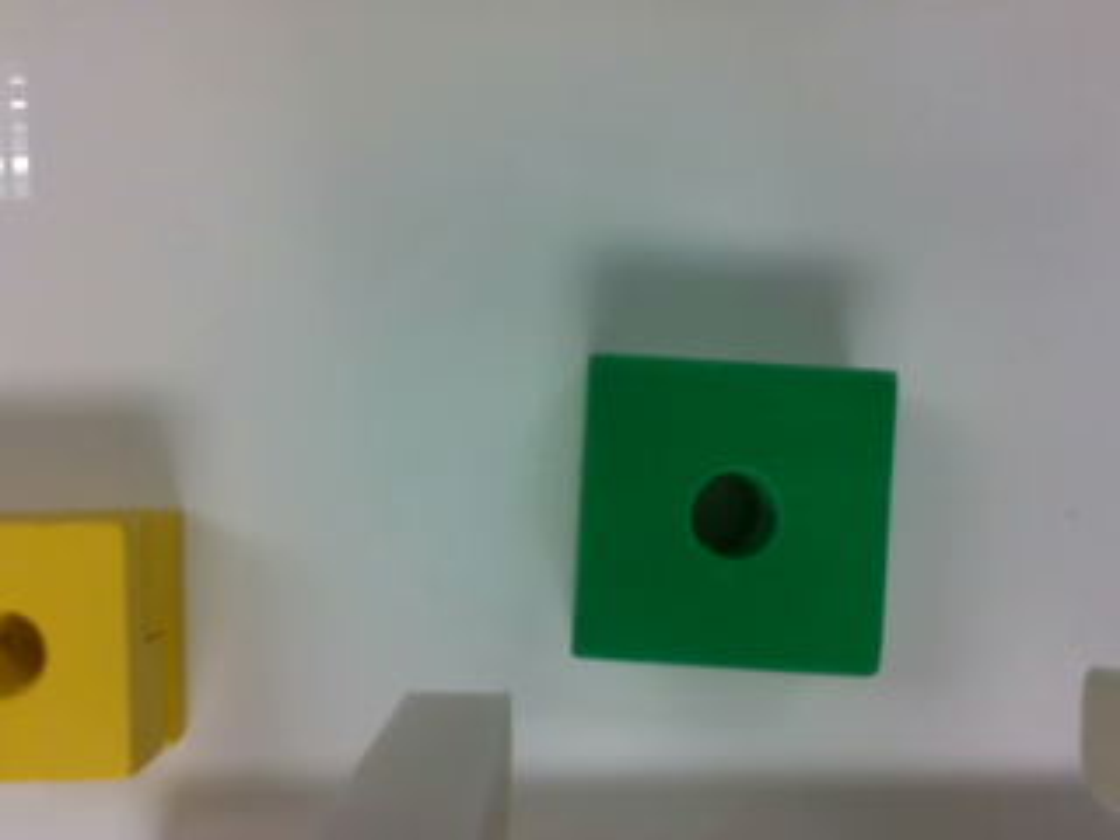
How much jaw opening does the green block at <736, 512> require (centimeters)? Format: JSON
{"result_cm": 5.9}
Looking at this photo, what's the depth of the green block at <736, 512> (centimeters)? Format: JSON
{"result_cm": 23.1}
